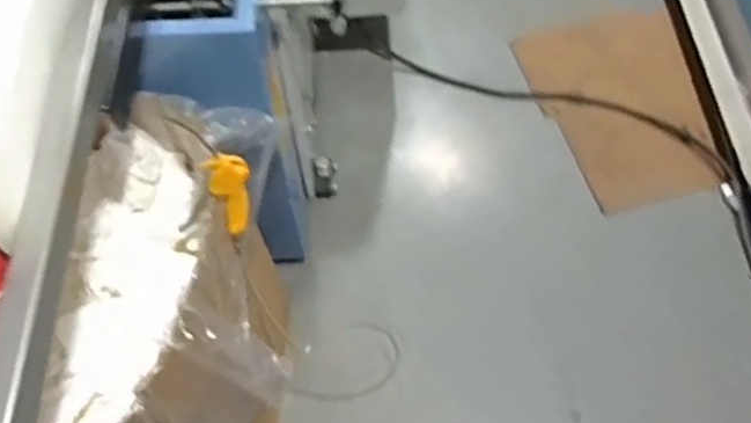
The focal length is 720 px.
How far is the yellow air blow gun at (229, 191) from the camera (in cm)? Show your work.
Opposite edges: (219, 152), (236, 235)
Real span ~ 11.4 cm
Span in pixels = sqrt((236 - 219)**2 + (235 - 152)**2) = 85 px
Distance from the camera = focal length * real span / span in pixels = 720 * 11.4 / 85 = 96.6 cm
